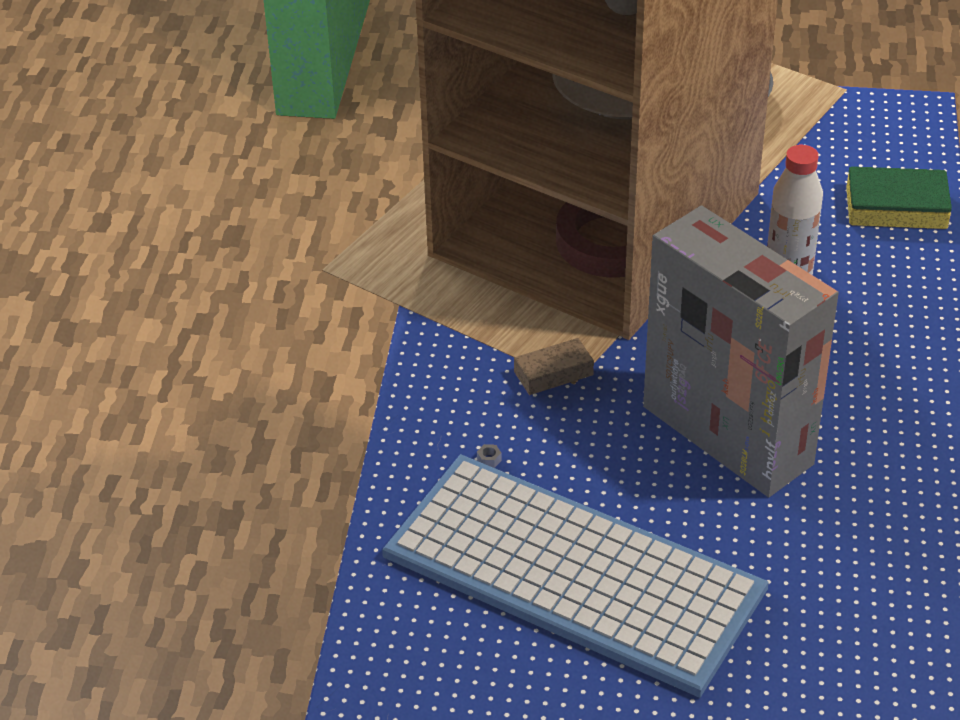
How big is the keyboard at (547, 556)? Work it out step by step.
True size: about 30.1 cm
Edges: (422, 501), (735, 640)
Size in pixels = sqrt((735 - 422)^2 + (640 - 501)^2) = 342 px
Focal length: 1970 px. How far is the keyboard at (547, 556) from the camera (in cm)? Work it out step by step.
Depth = focal length * true size / size in pixels = 1970 * 30.1 / 342 = 173.4 cm
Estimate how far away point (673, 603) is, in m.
1.63
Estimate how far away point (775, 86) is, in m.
2.18
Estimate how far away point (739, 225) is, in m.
2.01
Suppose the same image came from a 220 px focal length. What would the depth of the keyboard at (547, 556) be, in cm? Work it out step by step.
Depth = focal length * true size / size in pixels = 220 * 30.1 / 342 = 19.4 cm
